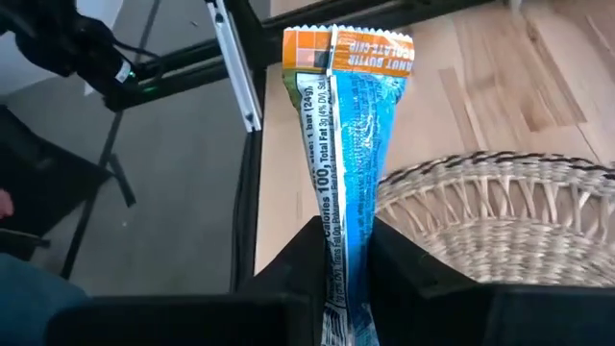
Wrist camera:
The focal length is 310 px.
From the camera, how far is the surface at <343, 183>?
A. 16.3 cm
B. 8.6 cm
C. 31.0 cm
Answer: B.
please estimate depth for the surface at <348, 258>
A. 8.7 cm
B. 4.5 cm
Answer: A.
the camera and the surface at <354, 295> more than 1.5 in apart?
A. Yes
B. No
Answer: A.
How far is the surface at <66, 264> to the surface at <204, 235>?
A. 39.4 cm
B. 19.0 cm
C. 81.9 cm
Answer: C.
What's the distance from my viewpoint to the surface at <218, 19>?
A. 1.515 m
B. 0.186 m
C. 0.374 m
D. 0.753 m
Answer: C.
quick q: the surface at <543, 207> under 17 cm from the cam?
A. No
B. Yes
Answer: A.
